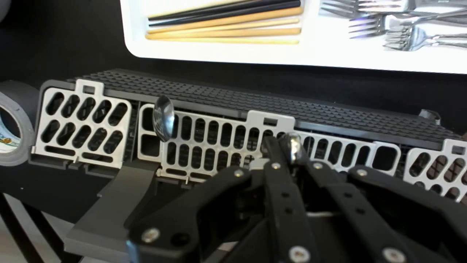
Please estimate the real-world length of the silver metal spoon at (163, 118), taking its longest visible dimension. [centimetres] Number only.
3.8
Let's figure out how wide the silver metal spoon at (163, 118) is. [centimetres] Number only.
1.7
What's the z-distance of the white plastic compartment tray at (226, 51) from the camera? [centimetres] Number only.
34.0
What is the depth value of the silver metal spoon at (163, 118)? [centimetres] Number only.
21.1
